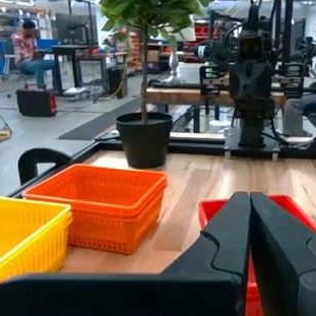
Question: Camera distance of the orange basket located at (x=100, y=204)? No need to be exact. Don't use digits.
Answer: four hundred ten millimetres

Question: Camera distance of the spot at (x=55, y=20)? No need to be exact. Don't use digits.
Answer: five thousand eighty-one millimetres

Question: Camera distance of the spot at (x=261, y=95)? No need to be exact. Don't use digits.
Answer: six hundred forty millimetres

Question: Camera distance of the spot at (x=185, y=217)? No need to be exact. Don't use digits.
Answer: five hundred seven millimetres

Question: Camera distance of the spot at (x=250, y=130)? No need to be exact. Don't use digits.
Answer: seven hundred thirty-two millimetres

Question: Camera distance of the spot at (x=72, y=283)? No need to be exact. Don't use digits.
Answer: thirty-seven millimetres

